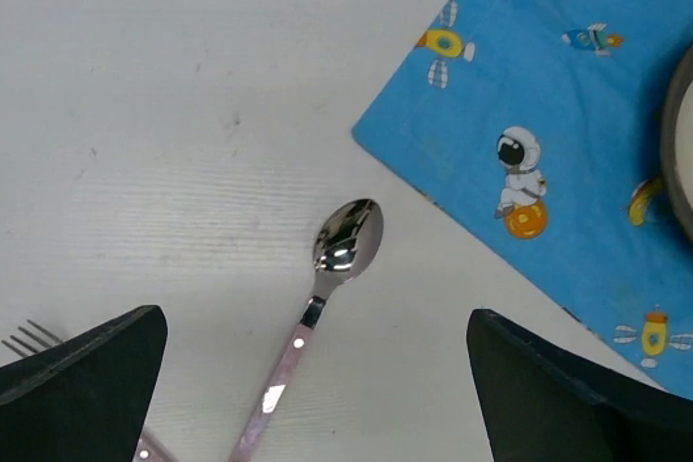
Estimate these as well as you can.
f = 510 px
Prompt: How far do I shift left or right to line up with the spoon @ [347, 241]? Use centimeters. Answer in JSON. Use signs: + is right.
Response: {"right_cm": 1.3}

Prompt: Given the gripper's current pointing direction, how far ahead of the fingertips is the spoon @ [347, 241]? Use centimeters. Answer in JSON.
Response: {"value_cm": 14.4}

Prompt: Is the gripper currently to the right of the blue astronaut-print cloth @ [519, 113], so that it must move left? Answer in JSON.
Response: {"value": false}

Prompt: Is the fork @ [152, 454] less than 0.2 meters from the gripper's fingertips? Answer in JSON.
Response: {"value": false}

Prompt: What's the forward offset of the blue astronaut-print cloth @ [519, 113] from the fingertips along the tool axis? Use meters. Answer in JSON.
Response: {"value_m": 0.252}

